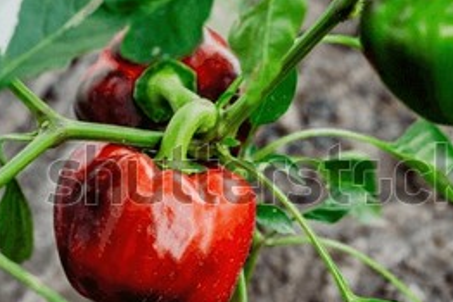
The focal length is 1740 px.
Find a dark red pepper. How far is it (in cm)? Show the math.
Pixel: (151, 233)
Opposite edges: (56, 201), (242, 263)
Size in the image = sqrt((242 - 56)^2 + (263 - 201)^2) = 196 px
Real size ≈ 7.9 cm
Depth = focal length * real size / size in the image = 1740 * 7.9 / 196 = 70.1 cm
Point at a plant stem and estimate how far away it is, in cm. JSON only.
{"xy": [45, 294], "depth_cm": 69.6}
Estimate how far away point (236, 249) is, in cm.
71.2
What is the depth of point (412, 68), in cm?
61.5
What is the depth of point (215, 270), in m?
0.71
